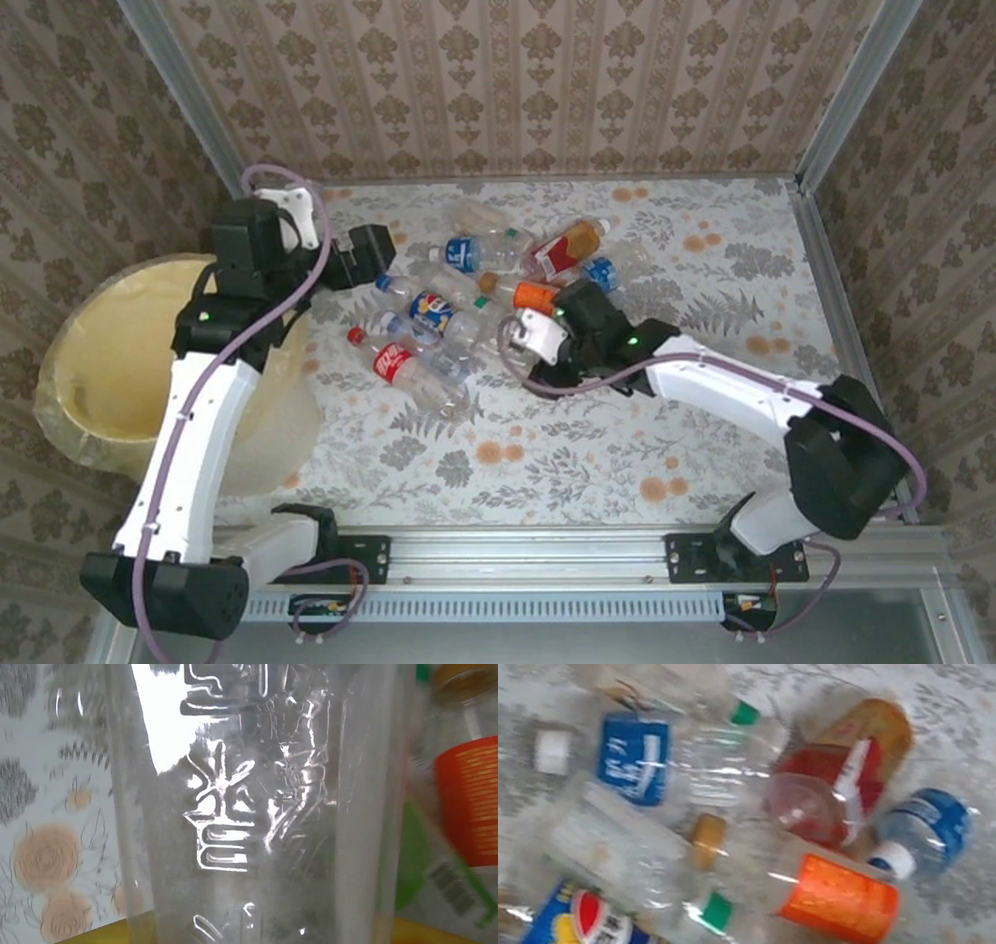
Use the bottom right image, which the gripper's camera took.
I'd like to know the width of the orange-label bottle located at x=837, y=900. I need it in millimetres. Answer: 49mm
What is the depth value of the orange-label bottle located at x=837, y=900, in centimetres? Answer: 43.3cm
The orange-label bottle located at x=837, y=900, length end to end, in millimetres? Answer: 76mm
